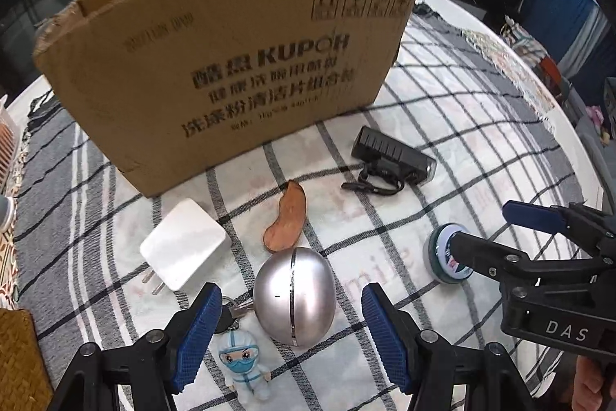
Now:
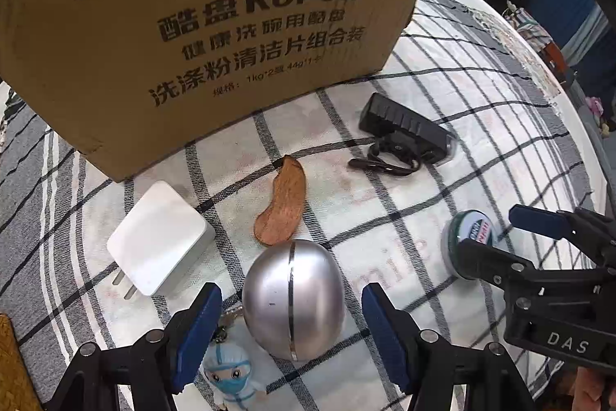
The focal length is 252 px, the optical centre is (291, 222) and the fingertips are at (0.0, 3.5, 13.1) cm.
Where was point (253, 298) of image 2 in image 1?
[261, 295]
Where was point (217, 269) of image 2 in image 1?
[233, 271]
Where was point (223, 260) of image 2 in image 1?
[238, 264]
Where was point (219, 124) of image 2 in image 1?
[235, 152]
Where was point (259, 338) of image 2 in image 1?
[266, 327]
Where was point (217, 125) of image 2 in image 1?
[234, 153]
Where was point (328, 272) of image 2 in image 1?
[323, 275]
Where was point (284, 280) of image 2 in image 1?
[286, 280]
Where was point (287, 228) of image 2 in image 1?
[290, 239]
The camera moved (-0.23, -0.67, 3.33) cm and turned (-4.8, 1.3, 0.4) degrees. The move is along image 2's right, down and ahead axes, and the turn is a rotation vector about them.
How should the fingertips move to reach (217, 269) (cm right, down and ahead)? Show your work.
In image 1: (233, 271)
Lens distortion: small
With the camera's turn undone = (233, 271) rotated by (4.8, -1.3, -0.4) degrees = (228, 250)
Disparity in y = 250 - 269 = -19 px
Pixels from centre = 250 - 222 = 28 px
Depth = (focal length · move down - pixels from centre · move ahead) / disparity = (252 · (-0.67) - 28 · 3.33) / (-19) = (-168.84 - 93.24) / (-19) = -262.08 / (-19) = 13.8 cm
Right of the camera ≈ -4.3 cm
Down from the camera ≈ 2.7 cm
From the fingertips = (right, down, depth) - fingertips = (-4.3, 2.7, 13.8) - (0.0, 3.5, 13.1) = (-4.3, -0.8, 0.7) cm
Between the fingers? maybe
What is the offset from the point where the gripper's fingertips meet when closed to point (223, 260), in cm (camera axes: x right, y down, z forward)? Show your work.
In image 1: (238, 264)
Lens distortion: small
With the camera's turn undone = (238, 264) rotated by (4.8, -1.3, -0.4) degrees = (233, 243)
Disparity in y = 243 - 260 = -17 px
Pixels from centre = 243 - 222 = 21 px
Depth = (focal length · move down - pixels from centre · move ahead) / disparity = (252 · (-0.67) - 21 · 3.33) / (-17) = (-168.84 - 69.93) / (-17) = -238.77 / (-17) = 14.0 cm
Right of the camera = (x - centre x) · depth / focal length = (223 - 291) · 14.0 / 252 = -3.8 cm
Down from the camera = (y - centre y) · depth / focal length = (260 - 222) · 14.0 / 252 = 2.1 cm
From the fingertips = (right, down, depth) - fingertips = (-3.8, 2.1, 14.0) - (0.0, 3.5, 13.1) = (-3.8, -1.4, 0.9) cm
Between the fingers? maybe
